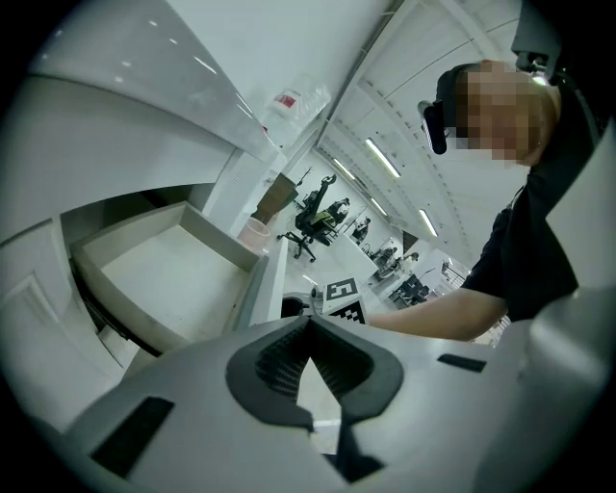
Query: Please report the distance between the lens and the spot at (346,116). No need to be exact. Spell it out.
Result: Two hundred eighty-eight centimetres.
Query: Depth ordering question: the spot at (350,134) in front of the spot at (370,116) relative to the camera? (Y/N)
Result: N.
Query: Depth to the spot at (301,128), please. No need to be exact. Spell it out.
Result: Seventy-four centimetres.
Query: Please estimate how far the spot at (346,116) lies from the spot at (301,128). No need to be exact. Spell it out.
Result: Three hundred fifty centimetres.
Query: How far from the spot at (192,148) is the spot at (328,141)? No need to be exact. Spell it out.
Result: Six hundred seventeen centimetres.
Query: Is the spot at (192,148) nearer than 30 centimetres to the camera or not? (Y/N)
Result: Y.
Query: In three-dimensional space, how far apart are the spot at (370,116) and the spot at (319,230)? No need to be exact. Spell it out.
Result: Two hundred eighty-three centimetres.
